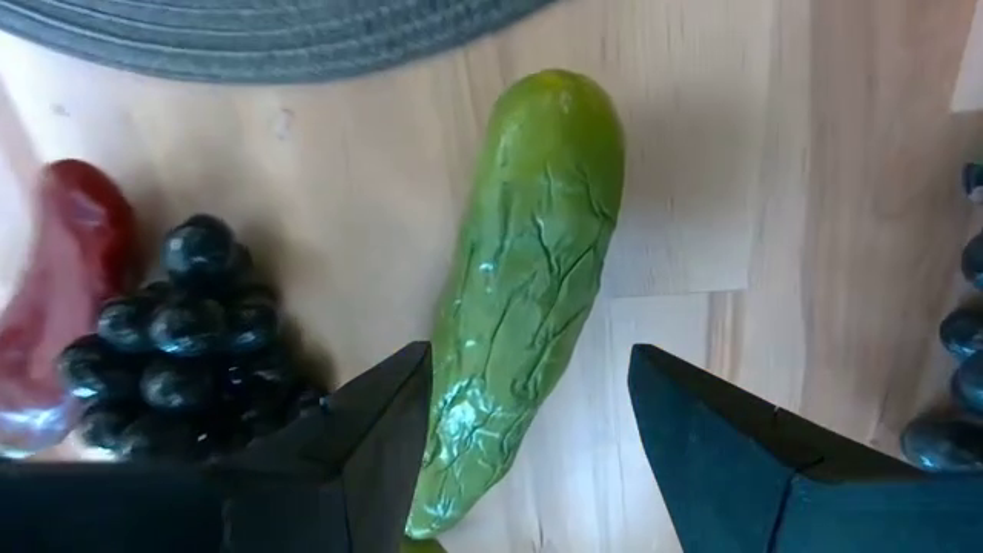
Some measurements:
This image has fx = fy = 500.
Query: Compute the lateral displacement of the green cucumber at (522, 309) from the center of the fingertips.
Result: 0.4 cm to the left
